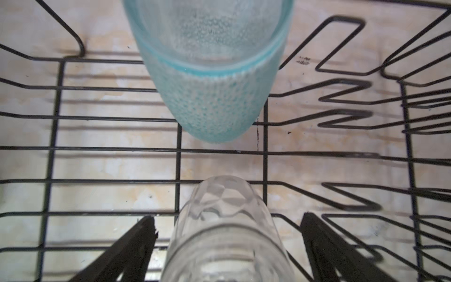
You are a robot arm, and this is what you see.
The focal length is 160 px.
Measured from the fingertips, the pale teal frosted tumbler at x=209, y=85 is 7.9 centimeters away.
